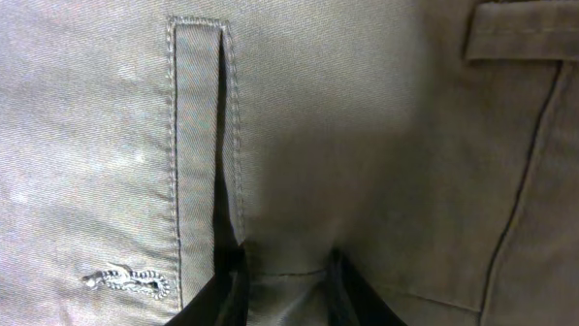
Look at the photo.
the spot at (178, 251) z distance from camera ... 87mm
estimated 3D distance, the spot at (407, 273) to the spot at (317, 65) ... 63mm
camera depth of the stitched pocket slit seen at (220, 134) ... 80mm
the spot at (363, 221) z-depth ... 88mm
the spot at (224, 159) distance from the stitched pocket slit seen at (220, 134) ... 7mm
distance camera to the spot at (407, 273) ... 89mm
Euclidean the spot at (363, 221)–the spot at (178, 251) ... 52mm
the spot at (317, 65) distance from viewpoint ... 76mm
